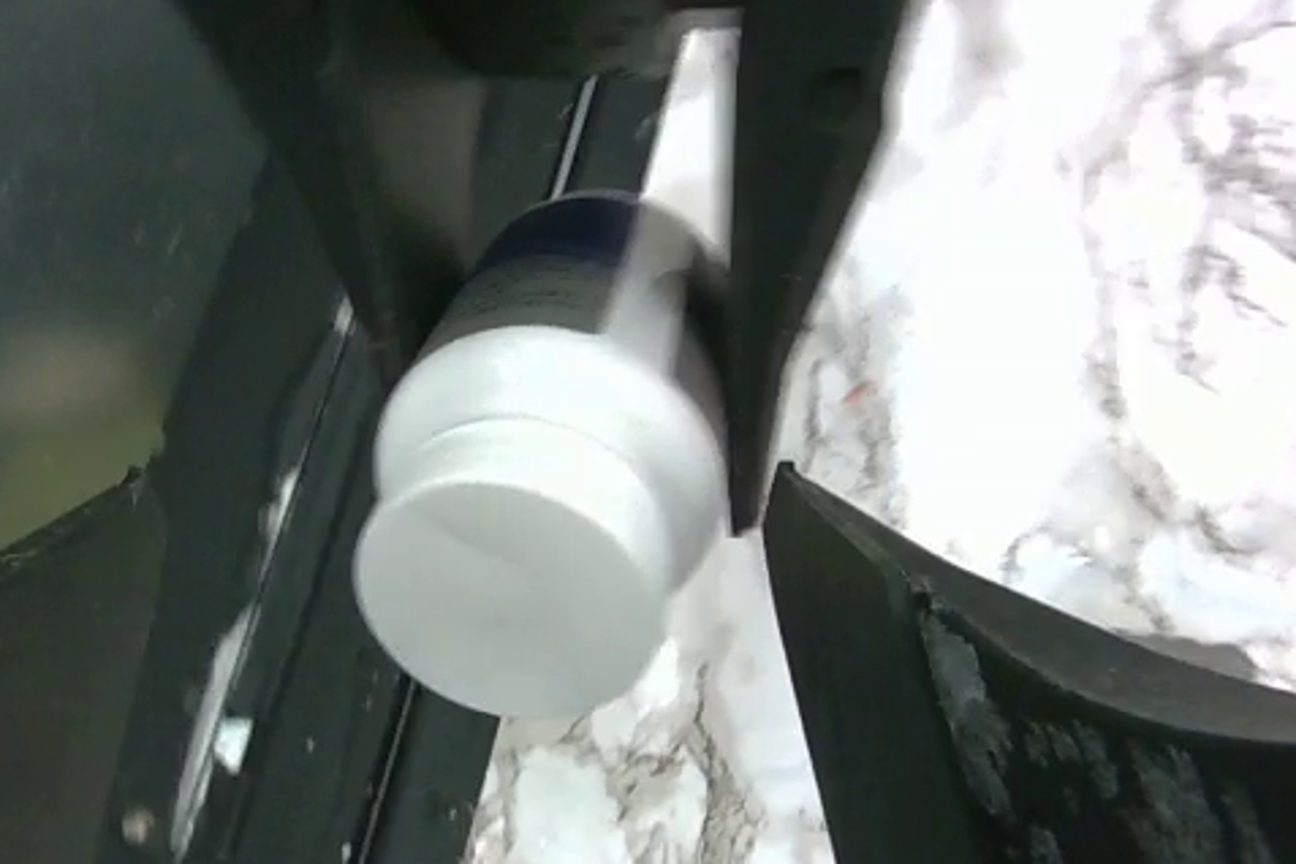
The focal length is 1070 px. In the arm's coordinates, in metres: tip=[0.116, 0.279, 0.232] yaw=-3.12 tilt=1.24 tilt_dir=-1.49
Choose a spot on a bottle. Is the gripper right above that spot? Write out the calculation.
Bottle: at (555, 425)
Where the gripper would land: (461, 510)
Error right in the picture ≈ 0.016 m
Error up in the picture ≈ 0.006 m
Picture right, in the arm's axes = (cos(yaw), sin(yaw)) = (cos(-3.12), sin(-3.12)) = (-1.000, -0.022)
Picture up, in the arm's axes = (-sin(yaw), cos(yaw)) = (0.022, -1.000)
Move = error right · picture right + error up · picture up = 0.016 · (-1.000, -0.022) + 0.006 · (0.022, -1.000) = (-0.016, -0.006) m
Goal = tip + move = (0.116, 0.279) + (-0.016, -0.006) = (0.100, 0.273) m
Length of the move = √((-0.016)² + (-0.006)²) = 0.017 m
Lined up (within 0.02 m)? 0.017 < 0.02, so yes
